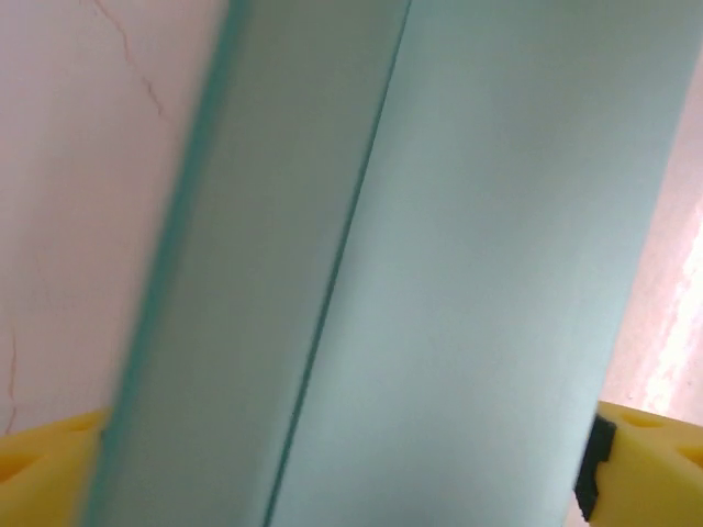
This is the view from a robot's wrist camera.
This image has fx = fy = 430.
I'd like the distance from the camera to point (626, 466). Report lengths in metres. Just the number.
Answer:
0.075
whether point (23, 272) is farther from the viewer than point (569, 395)
(yes/no)
Answer:
yes
the depth at point (95, 321)? Report lengths in metres. Just the number.
Answer:
0.181
What's the depth to point (65, 15)? Report lengths in metres. Just the number.
Answer:
0.186
Under 0.05 m from the camera, point (579, 482)? (yes/no)
Answer:
no
Measure the straight-line distance from point (99, 174) to point (626, 466). Report lengths in metres. Just the number.
Answer:
0.202
Distance of point (99, 174) from the lens? Report lengths in metres. Just the number.
Answer:
0.182
